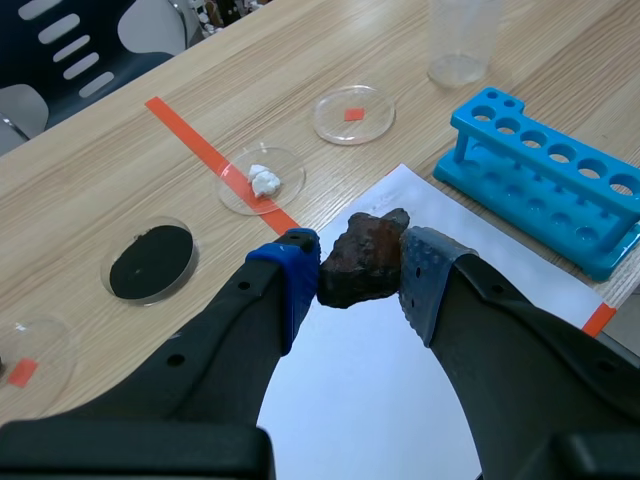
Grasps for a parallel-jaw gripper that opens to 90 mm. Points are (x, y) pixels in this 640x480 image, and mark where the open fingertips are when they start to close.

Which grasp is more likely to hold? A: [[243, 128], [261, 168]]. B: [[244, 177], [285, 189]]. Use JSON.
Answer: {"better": "B", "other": "finger_hits_object"}

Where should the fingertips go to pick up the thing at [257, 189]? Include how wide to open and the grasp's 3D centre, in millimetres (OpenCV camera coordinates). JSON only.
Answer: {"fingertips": [[246, 192], [283, 175]], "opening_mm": 40, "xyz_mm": [-58, -63, 391]}

